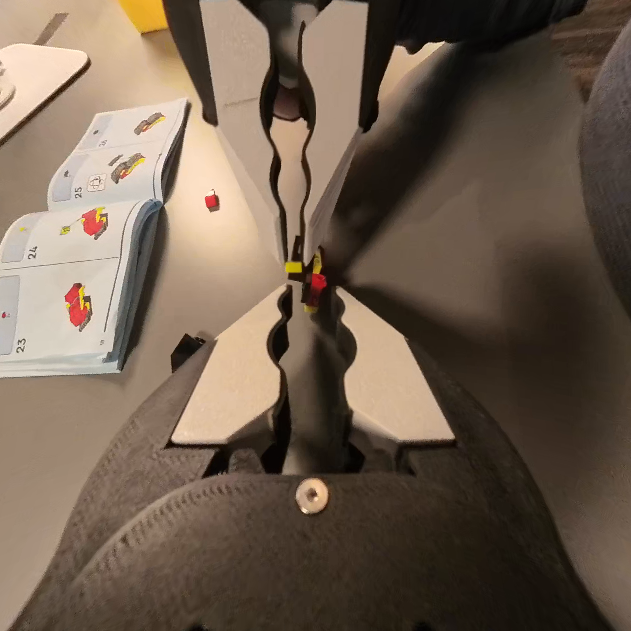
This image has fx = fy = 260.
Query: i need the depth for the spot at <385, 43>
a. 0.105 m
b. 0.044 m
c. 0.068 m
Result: a
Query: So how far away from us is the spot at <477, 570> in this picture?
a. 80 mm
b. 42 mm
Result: b
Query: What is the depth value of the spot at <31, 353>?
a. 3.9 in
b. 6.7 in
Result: b
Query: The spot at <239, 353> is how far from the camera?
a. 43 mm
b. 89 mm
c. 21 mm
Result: b
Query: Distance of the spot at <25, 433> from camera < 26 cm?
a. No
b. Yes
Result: b
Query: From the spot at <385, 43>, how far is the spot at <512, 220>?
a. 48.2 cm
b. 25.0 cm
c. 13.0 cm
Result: c
